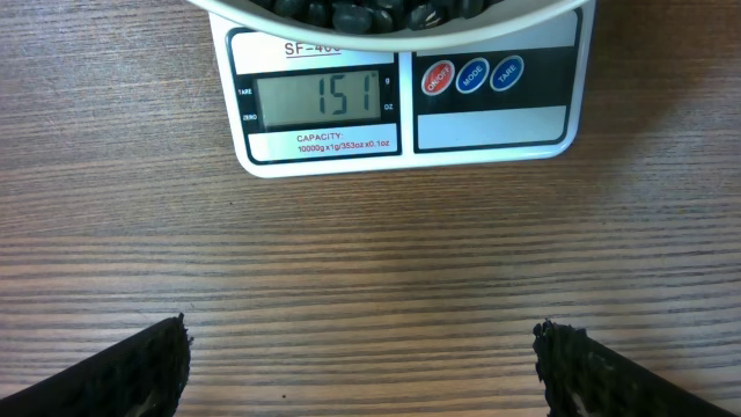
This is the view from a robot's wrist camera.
**Looking at the image, is the display situated on the gripper's left or right?**
left

**How far should I advance the hand so its fingertips are level with the display (centimetres)? Round it.**
It's 9 centimetres.

**camera view, up or down, to get the fingers pointed at the display**
Up, in the image.

